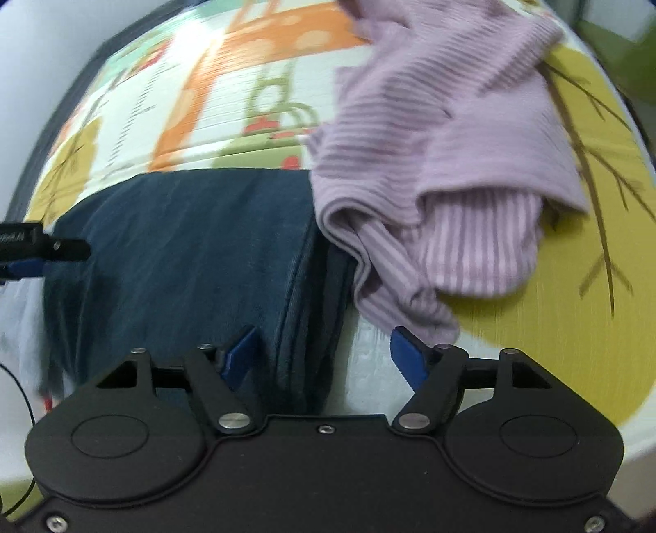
Could you estimate how far the surface at 246,48 is from the camera?
(A) 36 cm
(B) 21 cm

A

What's the z-distance of the surface at 264,17 from the camera?
(A) 82 cm
(B) 39 cm

B

I want to know how far the lilac striped garment near 443,172 is from the camera.
(A) 11 cm
(B) 6 cm
(C) 18 cm

C

Looking at this photo, what's the depth of the surface at 452,25?
(A) 11 cm
(B) 24 cm
(C) 6 cm
(D) 3 cm

B

